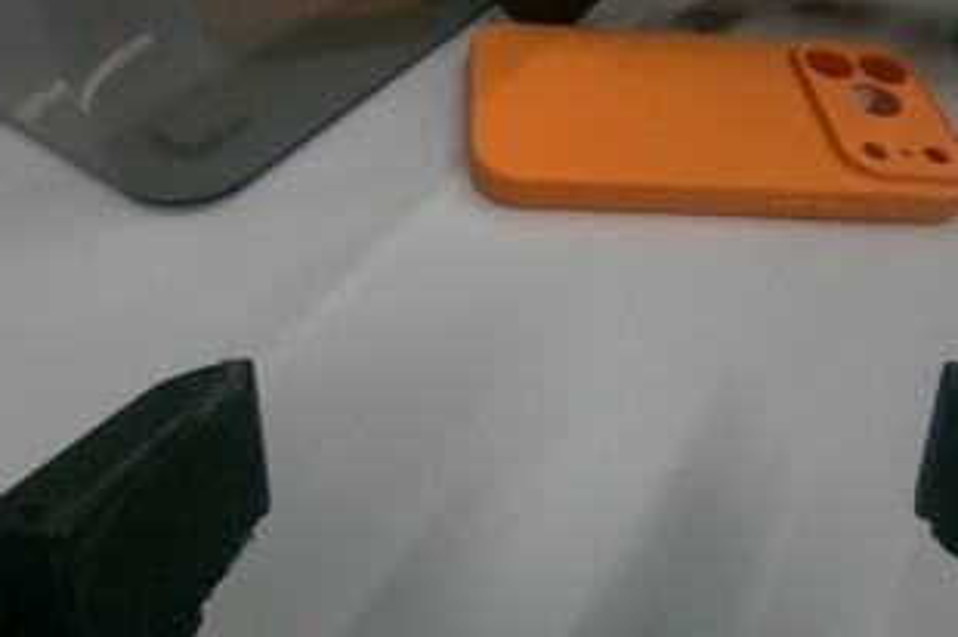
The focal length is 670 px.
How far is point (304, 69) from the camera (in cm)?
21.0
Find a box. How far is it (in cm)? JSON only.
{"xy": [156, 75], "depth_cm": 20.1}
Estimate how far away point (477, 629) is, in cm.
12.6
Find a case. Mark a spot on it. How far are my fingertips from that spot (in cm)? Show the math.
Where the fingertips would meet: pixel (588, 385), depth: about 11.4 cm
Case: pixel (681, 115), depth: about 20.0 cm
Forward = object depth - fingertip depth = 20.0 - 11.4 = 8.6 cm
Right of the fingertips: about 3.5 cm
Down from the fingertips: about -7.5 cm
Distance = sqrt(forward^2 + right^2 + down^2) = sqrt(8.6^2 + 3.5^2 + (-7.5)^2) = 11.9 cm
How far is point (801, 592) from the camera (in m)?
0.14
